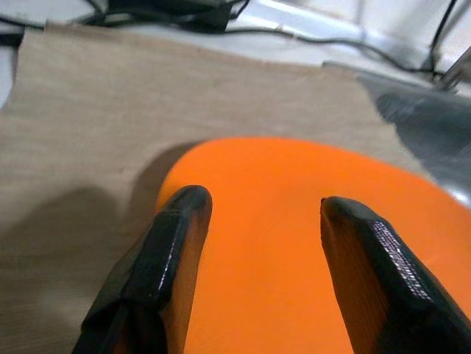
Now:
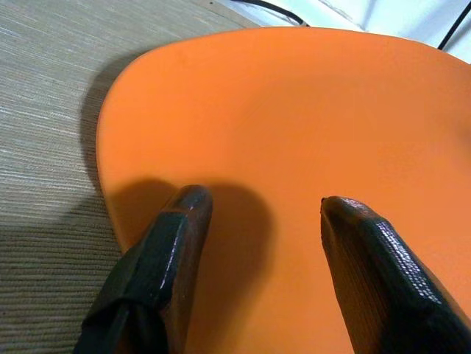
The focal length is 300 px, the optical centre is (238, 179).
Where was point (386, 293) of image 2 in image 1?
on the gripper
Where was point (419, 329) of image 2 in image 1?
on the gripper
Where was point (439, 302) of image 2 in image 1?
on the gripper
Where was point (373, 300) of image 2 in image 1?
on the gripper
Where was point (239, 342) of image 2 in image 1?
out of view
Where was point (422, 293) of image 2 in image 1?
on the gripper
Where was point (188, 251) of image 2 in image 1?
on the gripper
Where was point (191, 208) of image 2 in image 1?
on the gripper
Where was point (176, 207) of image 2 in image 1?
on the gripper
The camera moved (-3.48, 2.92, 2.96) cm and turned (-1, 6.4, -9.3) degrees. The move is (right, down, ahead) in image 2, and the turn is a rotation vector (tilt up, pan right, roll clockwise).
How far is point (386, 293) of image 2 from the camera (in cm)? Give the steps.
Same point in image 1: it moves with the camera, so can't triangulate
Depth ≈ 6.1 cm
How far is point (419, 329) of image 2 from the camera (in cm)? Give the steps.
Same point in image 1: it moves with the camera, so can't triangulate
Depth ≈ 5.6 cm
